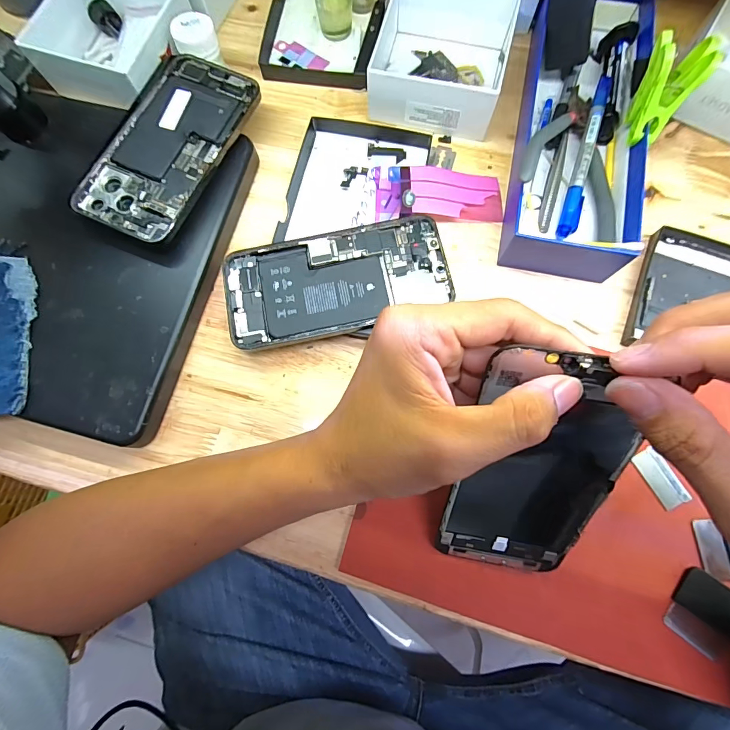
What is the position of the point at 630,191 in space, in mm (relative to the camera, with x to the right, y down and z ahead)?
(192, -125, 275)

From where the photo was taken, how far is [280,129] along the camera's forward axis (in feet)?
1.09

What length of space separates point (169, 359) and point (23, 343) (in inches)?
4.00

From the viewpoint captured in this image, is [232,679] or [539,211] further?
[232,679]

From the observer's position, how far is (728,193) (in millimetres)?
302

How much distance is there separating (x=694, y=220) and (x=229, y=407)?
38.9 centimetres

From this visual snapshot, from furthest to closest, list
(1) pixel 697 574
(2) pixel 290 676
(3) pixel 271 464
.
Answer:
(2) pixel 290 676 → (1) pixel 697 574 → (3) pixel 271 464

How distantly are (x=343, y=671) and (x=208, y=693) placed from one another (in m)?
0.12

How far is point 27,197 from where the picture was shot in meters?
0.30

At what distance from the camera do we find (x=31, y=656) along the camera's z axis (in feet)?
0.64

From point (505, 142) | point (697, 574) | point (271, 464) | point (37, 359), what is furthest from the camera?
point (505, 142)

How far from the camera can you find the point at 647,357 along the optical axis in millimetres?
134

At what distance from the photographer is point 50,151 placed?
12.35 inches

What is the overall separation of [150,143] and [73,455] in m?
0.24

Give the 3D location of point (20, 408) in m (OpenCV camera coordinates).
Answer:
(-0.233, 0.029, 0.257)

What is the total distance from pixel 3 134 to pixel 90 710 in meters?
0.95

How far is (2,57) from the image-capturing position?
12.19 inches

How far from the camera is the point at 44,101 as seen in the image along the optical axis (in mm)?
309

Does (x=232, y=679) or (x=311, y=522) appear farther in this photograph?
(x=232, y=679)

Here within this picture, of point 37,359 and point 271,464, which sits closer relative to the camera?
point 271,464

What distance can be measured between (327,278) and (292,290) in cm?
2.7

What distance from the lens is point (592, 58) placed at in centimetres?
32.5

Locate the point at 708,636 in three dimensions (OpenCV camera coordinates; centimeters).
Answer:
(20.9, 16.5, 23.1)
